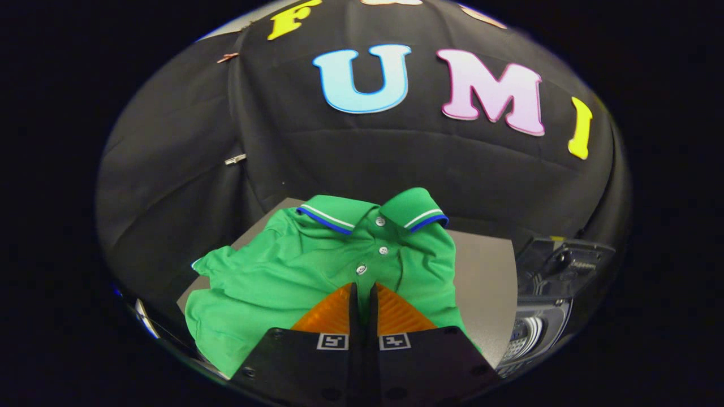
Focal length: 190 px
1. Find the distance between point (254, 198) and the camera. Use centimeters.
97.7 centimetres.
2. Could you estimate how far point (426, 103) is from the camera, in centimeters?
Depth: 47.4 centimetres.
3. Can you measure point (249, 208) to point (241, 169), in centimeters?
Close to 27.4 centimetres.
